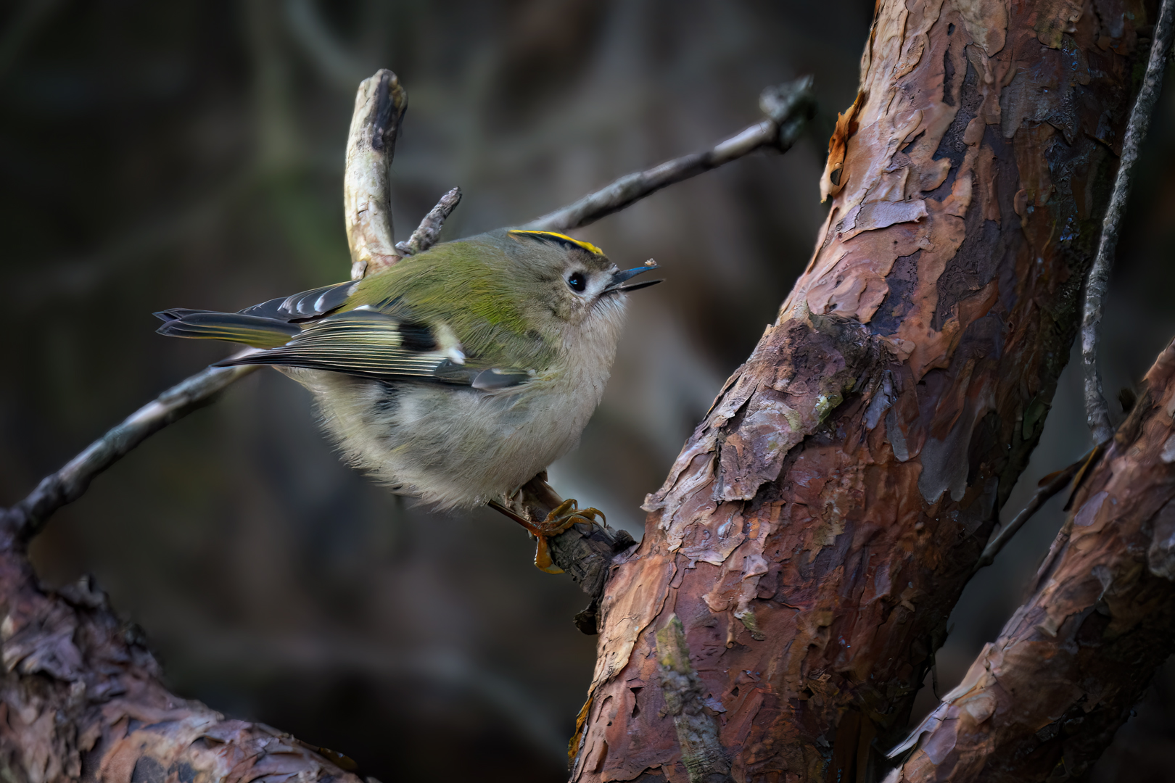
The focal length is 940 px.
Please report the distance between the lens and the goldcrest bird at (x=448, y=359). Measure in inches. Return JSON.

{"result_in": 6.0}

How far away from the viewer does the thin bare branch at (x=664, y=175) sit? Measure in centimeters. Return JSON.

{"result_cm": 18.1}

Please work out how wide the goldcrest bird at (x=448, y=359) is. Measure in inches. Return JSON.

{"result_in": 1.7}

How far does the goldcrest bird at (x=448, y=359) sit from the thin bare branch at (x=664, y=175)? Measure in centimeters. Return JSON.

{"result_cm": 5.9}

